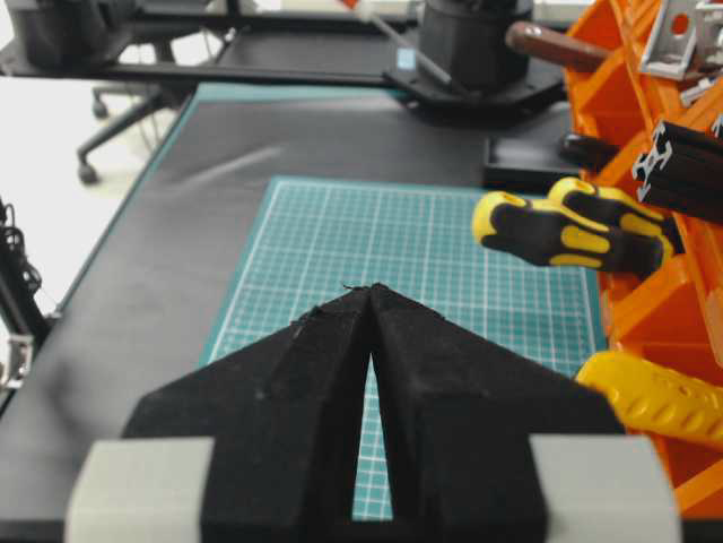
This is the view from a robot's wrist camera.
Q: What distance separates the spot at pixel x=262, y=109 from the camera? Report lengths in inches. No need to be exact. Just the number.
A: 30
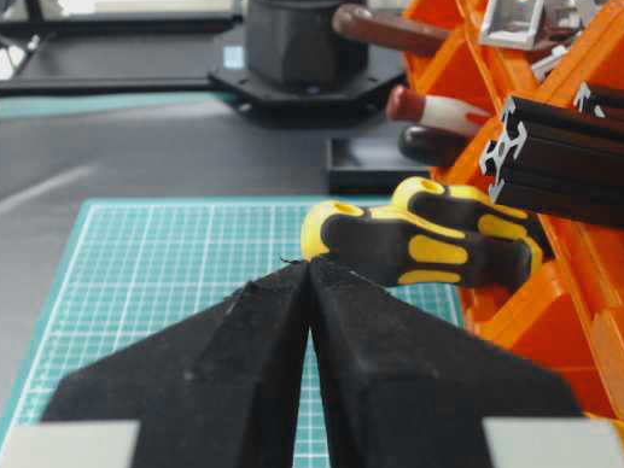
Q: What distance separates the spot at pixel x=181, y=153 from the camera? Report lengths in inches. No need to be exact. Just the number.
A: 26
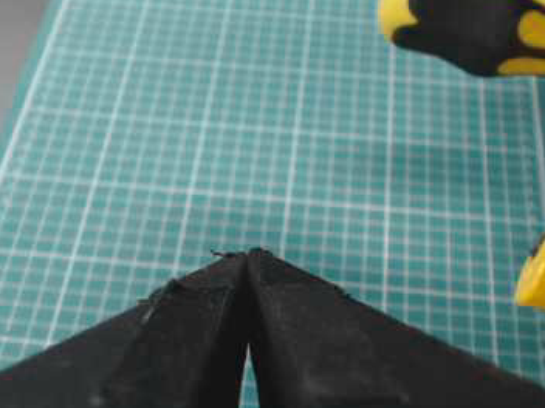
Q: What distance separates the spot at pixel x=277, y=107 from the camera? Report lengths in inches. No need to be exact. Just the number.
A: 21
